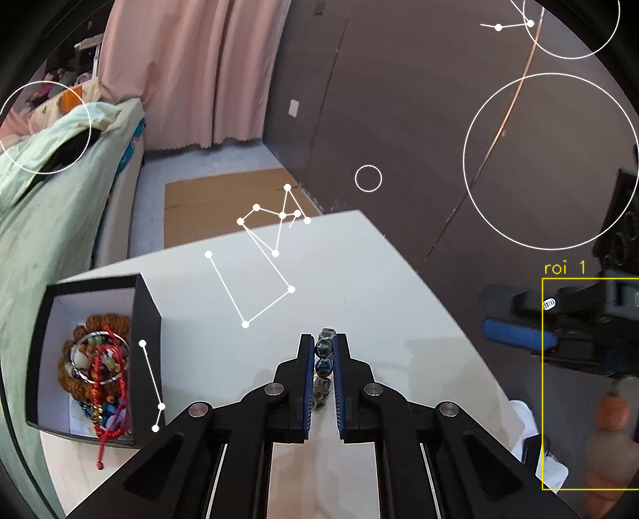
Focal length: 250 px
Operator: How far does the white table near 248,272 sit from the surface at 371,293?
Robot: Around 127 millimeters.
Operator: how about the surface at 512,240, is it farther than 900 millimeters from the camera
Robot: Nope.
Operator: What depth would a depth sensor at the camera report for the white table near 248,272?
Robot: Around 236 millimeters.
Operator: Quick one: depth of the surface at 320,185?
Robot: Around 1054 millimeters.
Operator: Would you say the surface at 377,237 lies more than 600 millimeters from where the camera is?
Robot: Nope.
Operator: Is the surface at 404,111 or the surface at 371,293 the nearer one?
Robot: The surface at 371,293.
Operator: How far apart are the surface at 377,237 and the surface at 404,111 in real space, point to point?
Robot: Around 533 millimeters.
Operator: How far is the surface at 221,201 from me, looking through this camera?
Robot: Around 1013 millimeters.
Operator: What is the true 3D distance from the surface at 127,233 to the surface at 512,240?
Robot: Around 1100 millimeters.
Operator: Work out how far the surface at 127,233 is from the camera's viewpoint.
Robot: Around 624 millimeters.
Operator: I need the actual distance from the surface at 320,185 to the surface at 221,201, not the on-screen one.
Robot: Around 454 millimeters.
